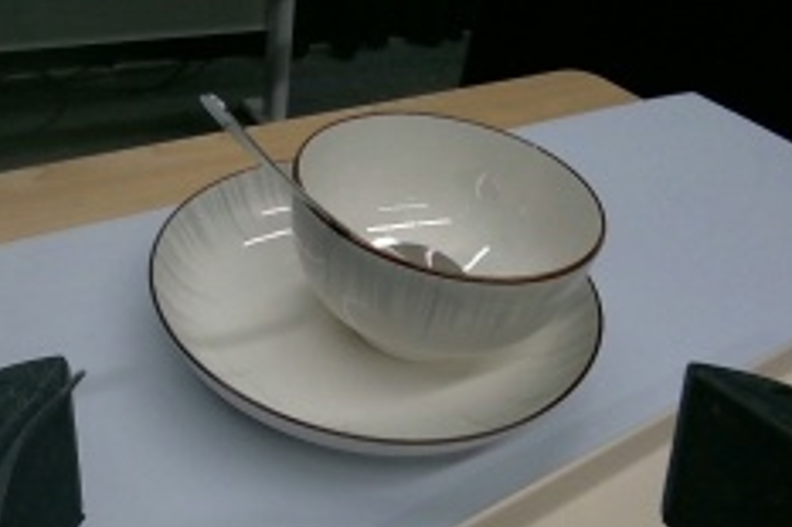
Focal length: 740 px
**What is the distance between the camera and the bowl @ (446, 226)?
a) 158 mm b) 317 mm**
b

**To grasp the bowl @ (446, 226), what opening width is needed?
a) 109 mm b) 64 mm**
a

